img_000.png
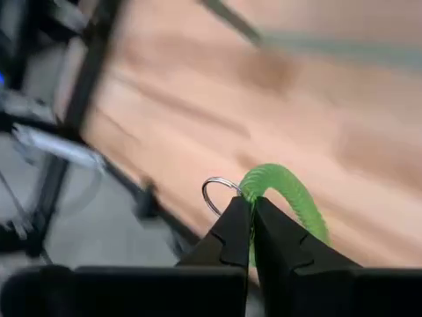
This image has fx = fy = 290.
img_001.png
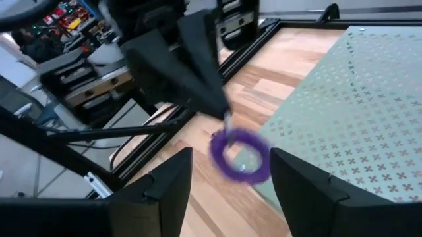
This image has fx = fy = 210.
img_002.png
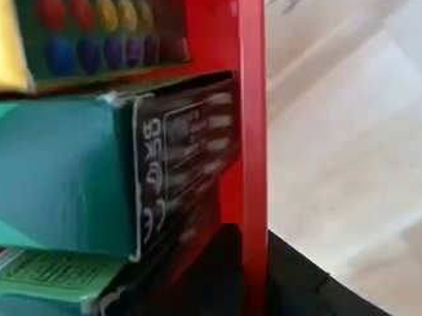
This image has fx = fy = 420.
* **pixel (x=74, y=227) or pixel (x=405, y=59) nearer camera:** pixel (x=74, y=227)
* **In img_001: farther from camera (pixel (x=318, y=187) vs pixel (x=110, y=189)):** pixel (x=110, y=189)
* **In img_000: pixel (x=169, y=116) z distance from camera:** 42.2 centimetres
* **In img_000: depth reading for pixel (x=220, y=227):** 7.8 centimetres
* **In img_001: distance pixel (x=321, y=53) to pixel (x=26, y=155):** 468.9 centimetres
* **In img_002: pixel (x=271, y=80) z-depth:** 20.3 centimetres
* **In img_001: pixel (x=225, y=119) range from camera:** 13.2 centimetres
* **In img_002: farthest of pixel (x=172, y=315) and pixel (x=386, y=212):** pixel (x=386, y=212)
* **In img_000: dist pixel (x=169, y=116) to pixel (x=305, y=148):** 21.5 centimetres
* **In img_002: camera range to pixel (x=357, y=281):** 19.5 centimetres
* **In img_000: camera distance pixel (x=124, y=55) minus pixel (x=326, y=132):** 25.2 centimetres
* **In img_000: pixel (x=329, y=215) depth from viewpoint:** 25.9 centimetres
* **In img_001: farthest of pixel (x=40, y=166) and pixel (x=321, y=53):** pixel (x=40, y=166)
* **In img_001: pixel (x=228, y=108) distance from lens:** 13.2 centimetres
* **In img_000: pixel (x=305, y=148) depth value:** 28.3 centimetres
